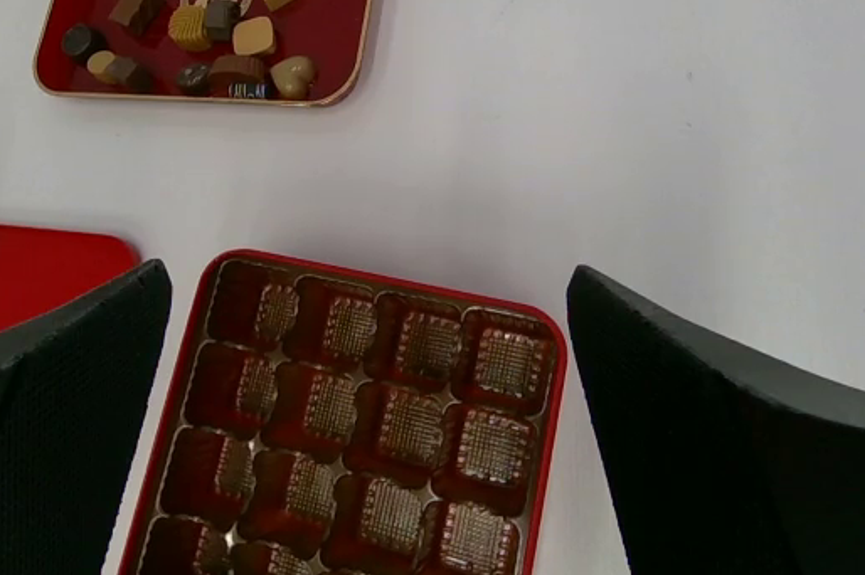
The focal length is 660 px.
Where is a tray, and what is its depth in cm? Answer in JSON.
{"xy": [350, 456], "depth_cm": 33.7}
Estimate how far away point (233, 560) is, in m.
0.32
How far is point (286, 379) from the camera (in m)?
0.35
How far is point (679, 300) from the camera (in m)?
0.33
